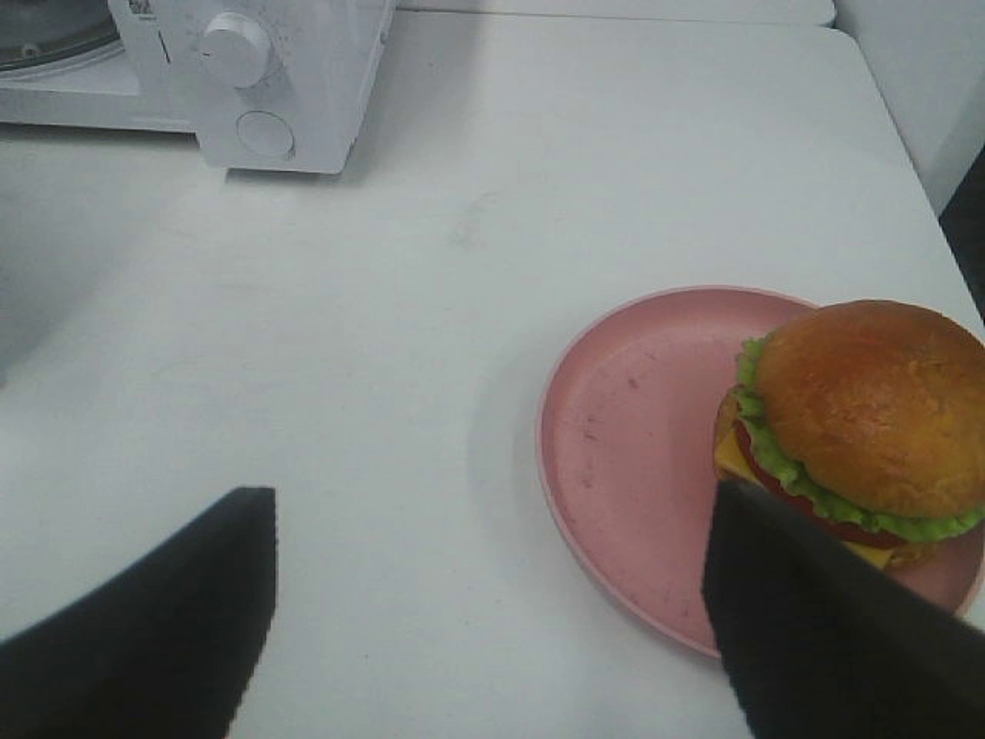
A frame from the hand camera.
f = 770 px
[INFO] remaining stroke from fingertips to the burger (centimeters): 16.7
[INFO] finger-to-pink plate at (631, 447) gap (centimeters): 28.6
[INFO] the burger lateral displacement relative to the gripper (centimeters; use signs: + is right): 14.7
